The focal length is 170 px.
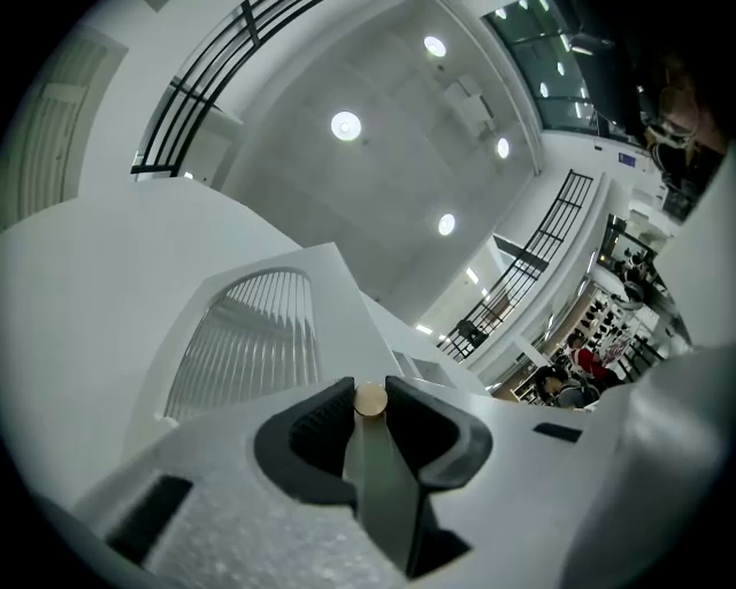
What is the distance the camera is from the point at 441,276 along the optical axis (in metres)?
6.041

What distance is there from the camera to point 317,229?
442.0 centimetres

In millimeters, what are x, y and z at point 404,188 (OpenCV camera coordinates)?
(996, -2851, 4206)

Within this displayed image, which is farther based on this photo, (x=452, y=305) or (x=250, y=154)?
(x=452, y=305)

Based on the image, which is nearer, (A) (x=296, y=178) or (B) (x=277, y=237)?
(B) (x=277, y=237)

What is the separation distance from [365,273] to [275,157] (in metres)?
4.023

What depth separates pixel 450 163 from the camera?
3.962m

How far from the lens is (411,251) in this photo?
5426 mm

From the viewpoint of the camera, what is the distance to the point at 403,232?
5.026 meters

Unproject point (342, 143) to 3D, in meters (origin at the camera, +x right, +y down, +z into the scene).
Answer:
(-0.580, -3.482, 3.248)

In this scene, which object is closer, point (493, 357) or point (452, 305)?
point (493, 357)

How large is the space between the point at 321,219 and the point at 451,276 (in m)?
4.817

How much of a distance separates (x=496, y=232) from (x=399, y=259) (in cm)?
350.9

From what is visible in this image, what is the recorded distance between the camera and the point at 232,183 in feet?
8.038

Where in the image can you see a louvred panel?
[248, 345]

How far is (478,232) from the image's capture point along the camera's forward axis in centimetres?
528.3

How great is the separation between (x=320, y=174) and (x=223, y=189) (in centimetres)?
218.5

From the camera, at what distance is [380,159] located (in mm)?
3639
